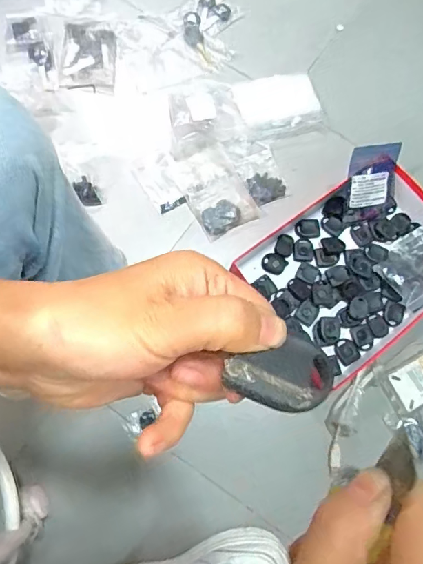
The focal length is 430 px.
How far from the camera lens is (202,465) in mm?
599

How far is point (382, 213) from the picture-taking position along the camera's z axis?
71.3 cm

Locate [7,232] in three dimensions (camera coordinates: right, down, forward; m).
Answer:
(-0.114, -0.028, 0.243)

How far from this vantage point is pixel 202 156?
0.720 metres

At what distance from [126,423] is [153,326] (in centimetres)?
50.2

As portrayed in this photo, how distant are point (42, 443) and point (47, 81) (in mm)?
579

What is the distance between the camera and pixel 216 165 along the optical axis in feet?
2.299

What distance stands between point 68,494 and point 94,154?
0.491 m

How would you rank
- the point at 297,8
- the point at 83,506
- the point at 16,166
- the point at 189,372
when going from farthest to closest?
the point at 297,8, the point at 83,506, the point at 16,166, the point at 189,372

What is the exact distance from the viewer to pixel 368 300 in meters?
0.671

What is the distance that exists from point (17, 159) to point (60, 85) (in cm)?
59.1

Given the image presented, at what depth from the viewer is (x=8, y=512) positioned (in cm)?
49.7

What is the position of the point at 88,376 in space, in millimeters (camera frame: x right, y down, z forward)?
(-45, 34, 157)

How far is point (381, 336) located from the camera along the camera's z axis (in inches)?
26.32

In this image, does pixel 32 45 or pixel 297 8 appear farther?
pixel 297 8

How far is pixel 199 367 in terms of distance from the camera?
16.8cm

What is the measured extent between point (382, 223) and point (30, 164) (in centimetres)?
60.9

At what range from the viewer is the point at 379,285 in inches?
26.74

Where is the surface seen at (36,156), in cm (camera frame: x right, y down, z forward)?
(-9.7, -7.0, 24.0)

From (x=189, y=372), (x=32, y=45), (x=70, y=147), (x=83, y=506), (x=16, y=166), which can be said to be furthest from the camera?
(x=32, y=45)

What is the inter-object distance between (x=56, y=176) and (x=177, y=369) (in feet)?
0.564

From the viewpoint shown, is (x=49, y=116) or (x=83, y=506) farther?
(x=49, y=116)

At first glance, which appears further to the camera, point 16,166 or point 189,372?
point 16,166
